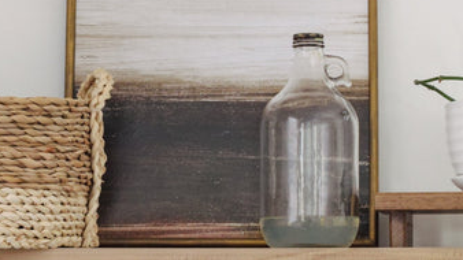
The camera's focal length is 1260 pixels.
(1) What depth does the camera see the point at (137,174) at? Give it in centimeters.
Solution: 171.6 centimeters.
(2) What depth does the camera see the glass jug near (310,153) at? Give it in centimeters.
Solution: 161.5 centimeters.
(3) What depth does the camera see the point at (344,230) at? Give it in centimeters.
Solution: 158.5 centimeters.
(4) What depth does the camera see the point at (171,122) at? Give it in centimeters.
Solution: 172.4 centimeters.
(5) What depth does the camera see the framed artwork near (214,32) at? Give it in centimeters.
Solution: 173.4 centimeters.
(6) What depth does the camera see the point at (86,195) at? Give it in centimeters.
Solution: 157.0 centimeters.
